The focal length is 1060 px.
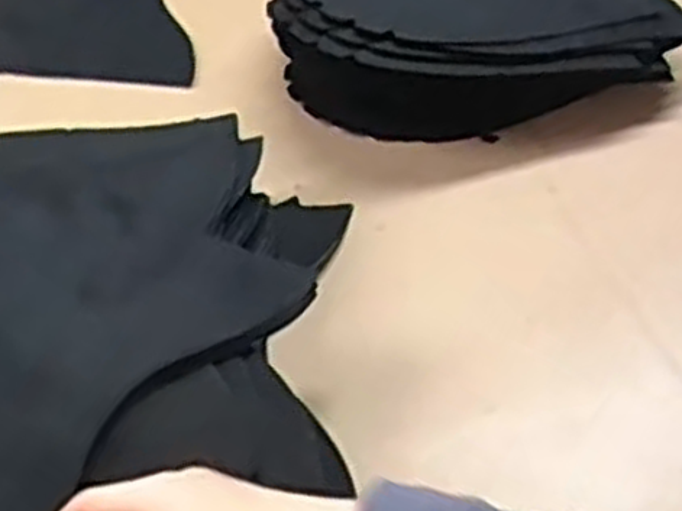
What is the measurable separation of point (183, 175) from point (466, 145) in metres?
0.23

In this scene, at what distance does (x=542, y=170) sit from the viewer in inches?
30.03

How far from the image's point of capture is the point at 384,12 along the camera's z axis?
28.76 inches

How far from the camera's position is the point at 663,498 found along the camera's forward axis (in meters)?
0.60

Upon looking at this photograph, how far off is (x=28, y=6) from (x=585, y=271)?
552 millimetres

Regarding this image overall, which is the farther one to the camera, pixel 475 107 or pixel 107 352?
pixel 475 107

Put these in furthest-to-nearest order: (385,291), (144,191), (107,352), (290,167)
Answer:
1. (290,167)
2. (385,291)
3. (144,191)
4. (107,352)

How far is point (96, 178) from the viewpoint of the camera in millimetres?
642

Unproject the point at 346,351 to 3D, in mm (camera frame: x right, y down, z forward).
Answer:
(6, 59, 679)

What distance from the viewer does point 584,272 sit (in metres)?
0.70

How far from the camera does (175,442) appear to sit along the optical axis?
22.25 inches

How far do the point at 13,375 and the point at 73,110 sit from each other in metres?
0.36

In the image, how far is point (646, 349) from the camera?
0.66 metres

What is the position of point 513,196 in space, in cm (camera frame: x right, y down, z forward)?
(12.4, -4.3, 75.3)

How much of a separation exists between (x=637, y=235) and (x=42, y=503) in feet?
1.34

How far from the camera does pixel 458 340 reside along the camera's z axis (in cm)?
67.6

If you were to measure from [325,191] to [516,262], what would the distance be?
157 millimetres

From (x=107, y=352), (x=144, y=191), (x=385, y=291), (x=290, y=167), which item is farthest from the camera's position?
(x=290, y=167)

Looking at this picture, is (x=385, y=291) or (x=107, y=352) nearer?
(x=107, y=352)

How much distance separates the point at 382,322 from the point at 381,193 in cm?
11.9

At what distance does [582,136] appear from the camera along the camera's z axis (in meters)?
0.78

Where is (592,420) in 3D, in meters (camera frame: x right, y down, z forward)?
(0.151, 0.097, 0.631)
